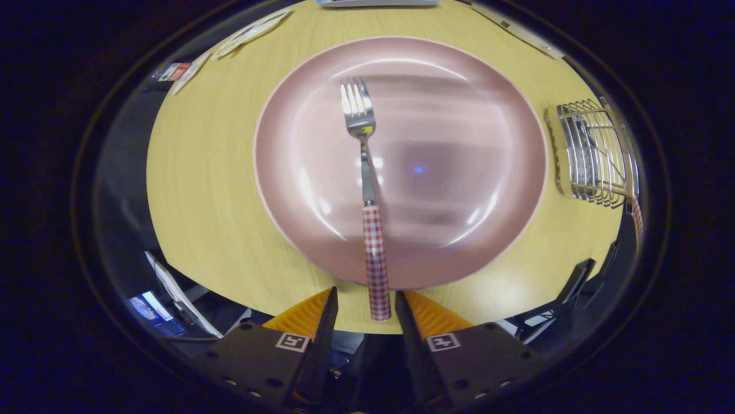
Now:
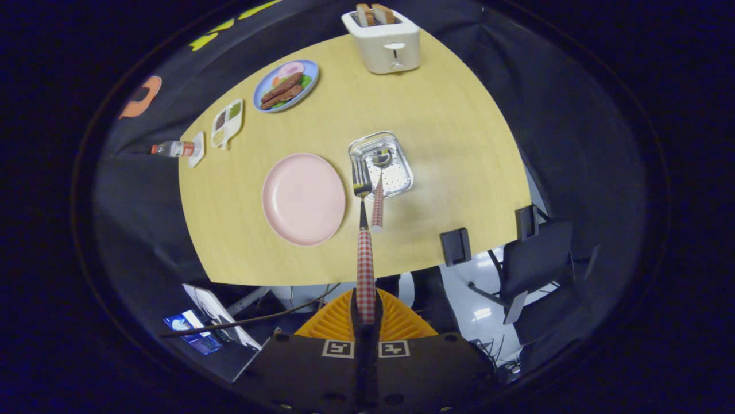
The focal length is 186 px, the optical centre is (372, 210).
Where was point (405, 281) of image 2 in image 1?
hidden
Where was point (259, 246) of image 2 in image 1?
[227, 241]
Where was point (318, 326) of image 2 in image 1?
on the gripper
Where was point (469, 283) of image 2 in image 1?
hidden
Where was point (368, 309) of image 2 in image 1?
on the gripper
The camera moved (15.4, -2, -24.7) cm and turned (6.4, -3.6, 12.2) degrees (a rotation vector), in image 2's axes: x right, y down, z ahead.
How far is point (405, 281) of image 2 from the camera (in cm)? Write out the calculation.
In image 1: hidden, so can't triangulate
Depth by eye ≈ 107.4 cm
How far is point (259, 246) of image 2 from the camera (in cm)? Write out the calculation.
In image 1: (227, 241)
Lens distortion: too large to triangulate
Depth by eye ≈ 40.1 cm
